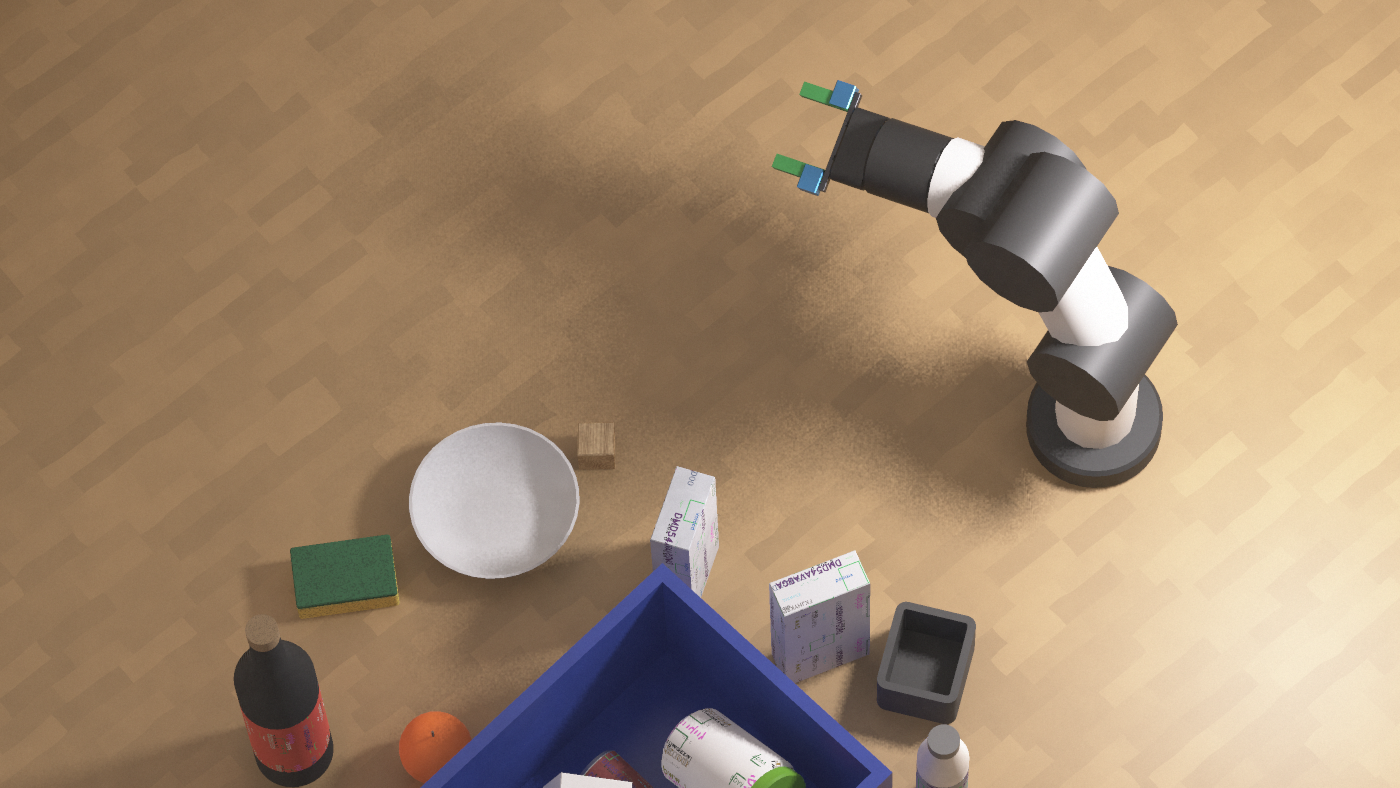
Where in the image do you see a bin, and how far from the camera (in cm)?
[926, 662], 492.7 cm

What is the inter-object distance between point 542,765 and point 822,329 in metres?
0.54

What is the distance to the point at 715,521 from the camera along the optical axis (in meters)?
4.92

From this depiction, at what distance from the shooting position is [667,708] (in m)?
4.91

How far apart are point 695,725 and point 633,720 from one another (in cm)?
14.4

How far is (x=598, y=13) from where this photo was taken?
5246 mm

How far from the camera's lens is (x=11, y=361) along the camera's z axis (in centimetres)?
509.4

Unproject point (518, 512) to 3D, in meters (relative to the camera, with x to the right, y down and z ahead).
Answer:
(-0.178, 0.116, 5.005)

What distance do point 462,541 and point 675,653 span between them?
0.24m

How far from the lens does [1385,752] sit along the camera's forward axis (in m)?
4.88

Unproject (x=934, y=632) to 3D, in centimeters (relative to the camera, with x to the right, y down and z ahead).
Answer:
(22.6, 23.0, 493.0)

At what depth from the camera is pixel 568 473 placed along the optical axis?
16.363 ft

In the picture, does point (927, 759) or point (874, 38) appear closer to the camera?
point (927, 759)

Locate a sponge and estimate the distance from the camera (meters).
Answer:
(344, 576), 4.951 meters

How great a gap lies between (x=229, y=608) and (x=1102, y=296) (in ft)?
2.98

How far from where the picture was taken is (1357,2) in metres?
5.23

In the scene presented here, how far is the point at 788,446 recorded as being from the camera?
5.03 m

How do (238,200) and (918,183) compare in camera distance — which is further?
(238,200)
